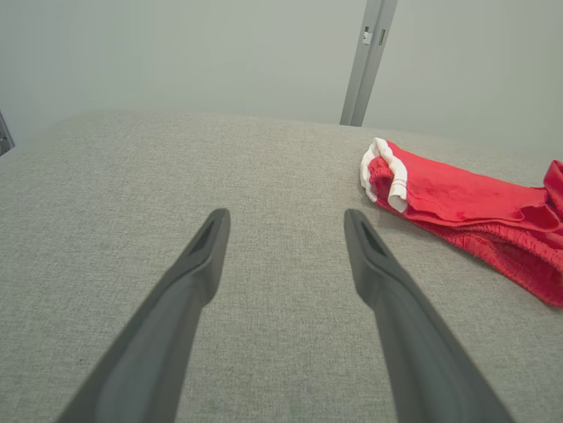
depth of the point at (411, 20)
roughly 25.9 in
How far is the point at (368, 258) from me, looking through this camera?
roughly 3.2 in
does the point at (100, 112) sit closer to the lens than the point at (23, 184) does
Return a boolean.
false
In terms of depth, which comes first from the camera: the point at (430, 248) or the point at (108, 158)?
the point at (430, 248)
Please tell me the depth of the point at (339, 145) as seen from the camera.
roughly 15.9 in
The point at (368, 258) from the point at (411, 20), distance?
roughly 31.2 in
